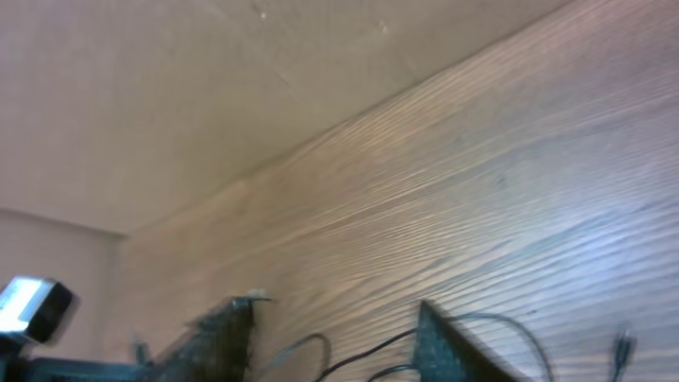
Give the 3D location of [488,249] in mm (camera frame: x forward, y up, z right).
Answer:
(384, -68, 170)

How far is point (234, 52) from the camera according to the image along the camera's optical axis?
426 millimetres

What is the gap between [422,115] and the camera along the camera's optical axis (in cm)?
48.8

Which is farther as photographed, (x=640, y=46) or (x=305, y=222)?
(x=305, y=222)

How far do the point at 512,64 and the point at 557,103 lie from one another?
0.080 metres

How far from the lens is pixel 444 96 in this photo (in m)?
0.476

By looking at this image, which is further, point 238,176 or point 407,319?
point 238,176

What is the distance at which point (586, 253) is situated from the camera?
0.332 metres

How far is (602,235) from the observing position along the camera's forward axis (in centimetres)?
33.0

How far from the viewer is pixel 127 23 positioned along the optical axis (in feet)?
1.233

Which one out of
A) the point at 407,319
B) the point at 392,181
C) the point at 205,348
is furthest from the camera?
the point at 392,181

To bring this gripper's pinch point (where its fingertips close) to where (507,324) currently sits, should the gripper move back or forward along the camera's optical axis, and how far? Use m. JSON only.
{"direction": "forward", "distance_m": 0.257}

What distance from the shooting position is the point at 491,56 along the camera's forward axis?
453 millimetres

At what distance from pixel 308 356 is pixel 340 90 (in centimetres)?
38.0

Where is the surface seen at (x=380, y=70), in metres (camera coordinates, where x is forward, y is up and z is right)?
(0.479, 0.165, 0.061)

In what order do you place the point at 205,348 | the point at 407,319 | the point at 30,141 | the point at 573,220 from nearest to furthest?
1. the point at 205,348
2. the point at 573,220
3. the point at 407,319
4. the point at 30,141

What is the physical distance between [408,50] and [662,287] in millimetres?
363

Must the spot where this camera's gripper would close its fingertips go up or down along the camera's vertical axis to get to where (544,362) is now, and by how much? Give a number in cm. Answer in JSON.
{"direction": "down", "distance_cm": 13.0}

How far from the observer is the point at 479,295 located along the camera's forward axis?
14.78 inches

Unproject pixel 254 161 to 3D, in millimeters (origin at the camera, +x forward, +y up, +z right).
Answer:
(641, 51, -153)

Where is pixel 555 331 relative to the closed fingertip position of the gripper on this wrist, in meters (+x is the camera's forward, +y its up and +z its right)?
(0.233, -0.102, 0.210)

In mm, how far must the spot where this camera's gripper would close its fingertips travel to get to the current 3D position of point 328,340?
407

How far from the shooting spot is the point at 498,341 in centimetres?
35.2

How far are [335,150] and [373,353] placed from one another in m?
0.304

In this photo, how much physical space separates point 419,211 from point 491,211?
87mm

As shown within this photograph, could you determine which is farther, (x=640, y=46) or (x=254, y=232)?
(x=254, y=232)

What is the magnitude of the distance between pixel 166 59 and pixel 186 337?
1.602ft
